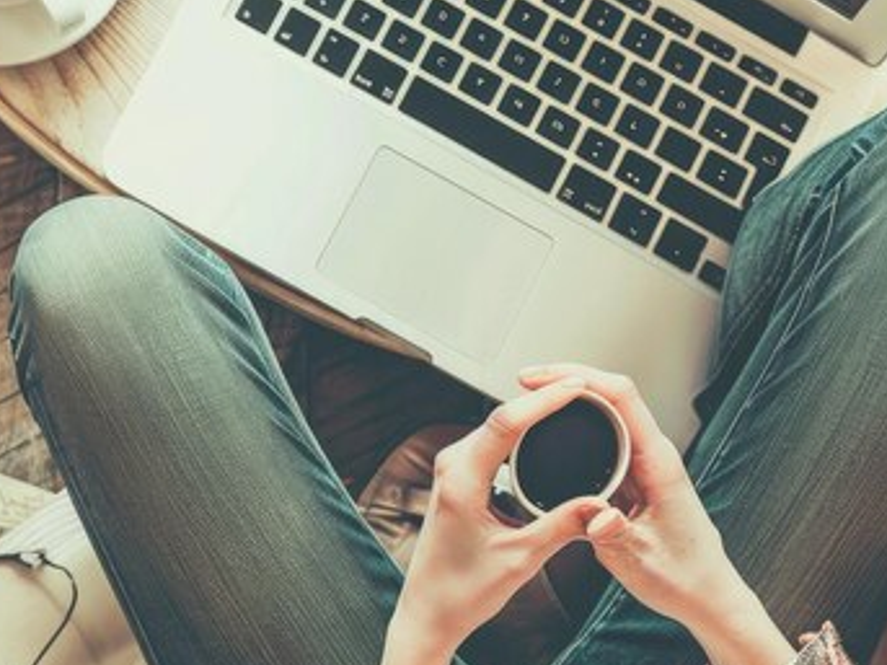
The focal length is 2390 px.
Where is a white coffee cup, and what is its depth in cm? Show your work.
Position in the image: (577, 436)
Endpoints: (510, 492), (627, 428)
Size in pixels = √((627 − 510)² + (492 − 428)²) = 133 px
Physical size ≈ 5.9 cm
Distance from the camera = focal length × physical size ÷ size in pixels = 2390 × 5.9 ÷ 133 = 106.0 cm
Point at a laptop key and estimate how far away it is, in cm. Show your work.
Position in the image: (482, 133)
Endpoints: (407, 91), (557, 177)
Size in pixels = √((557 − 407)² + (177 − 91)²) = 173 px
Physical size ≈ 8.7 cm
Distance from the camera = focal length × physical size ÷ size in pixels = 2390 × 8.7 ÷ 173 = 120.2 cm
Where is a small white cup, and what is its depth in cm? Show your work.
Position in the image: (614, 472)
Endpoints: (513, 498), (627, 428)
Size in pixels = √((627 − 513)² + (498 − 428)²) = 134 px
Physical size ≈ 5.9 cm
Distance from the camera = focal length × physical size ÷ size in pixels = 2390 × 5.9 ÷ 134 = 105.2 cm
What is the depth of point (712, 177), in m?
1.203
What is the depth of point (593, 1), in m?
1.197
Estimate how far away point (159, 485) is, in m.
1.207
